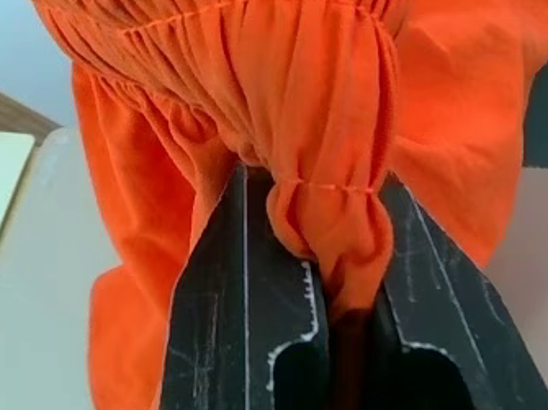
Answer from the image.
### From the camera's viewpoint, is the surface at (x=136, y=139) closer in than the surface at (x=290, y=138)? Return a boolean.
False

### From the camera's point of view, is the surface at (x=309, y=281) more than 3.1 centimetres away? Return a boolean.
True

### Depth reading at the surface at (x=316, y=231)?
The camera depth at the surface at (x=316, y=231) is 6.3 centimetres.

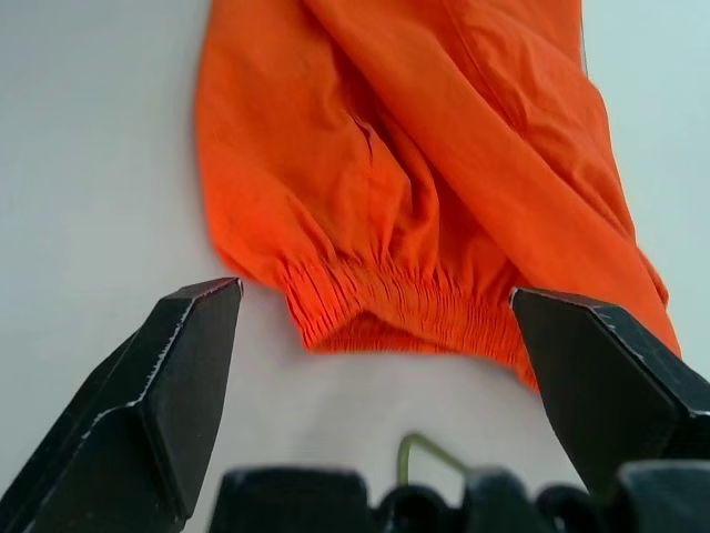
### From the camera's viewpoint, is the surface at (x=158, y=464) closer in than the gathered waistband @ (x=383, y=305)? Return a boolean.
True

### From the camera's point of view, is the surface at (x=334, y=262) more than 22 centimetres away? Return a boolean.
False

### Depth reading at the surface at (x=171, y=332)?
The camera depth at the surface at (x=171, y=332) is 6.7 centimetres.

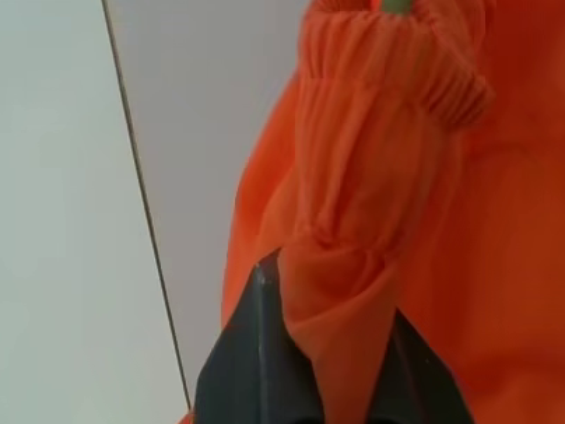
### From the camera's viewpoint, is the surface at (x=220, y=342) closer in than the surface at (x=108, y=234)? Return a boolean.
True

### From the camera's point of view, is the surface at (x=93, y=381) more than 80 centimetres away? Return a boolean.
False

### Depth reading at the surface at (x=81, y=357)?
The camera depth at the surface at (x=81, y=357) is 34.2 centimetres.

